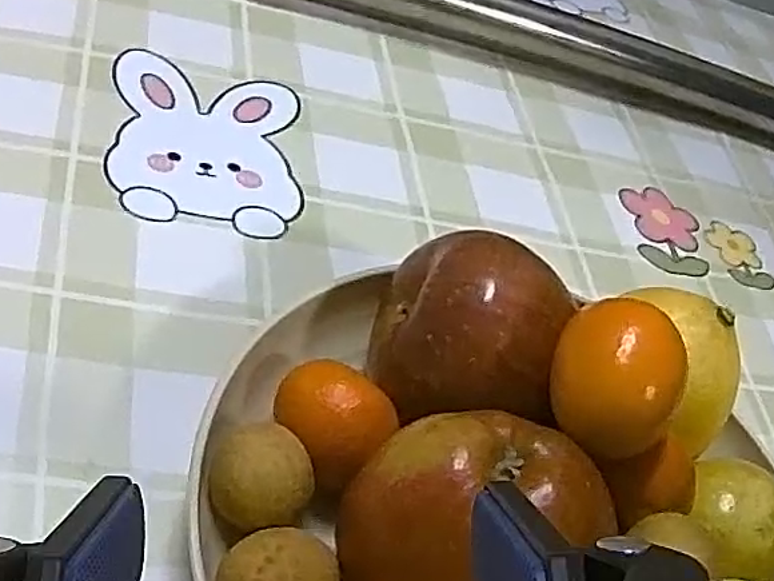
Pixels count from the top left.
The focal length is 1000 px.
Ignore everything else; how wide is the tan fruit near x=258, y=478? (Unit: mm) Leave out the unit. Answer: 25
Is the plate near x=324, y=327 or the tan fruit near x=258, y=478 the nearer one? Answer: tan fruit
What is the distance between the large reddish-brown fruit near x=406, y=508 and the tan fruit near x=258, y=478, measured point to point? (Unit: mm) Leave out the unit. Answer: 36
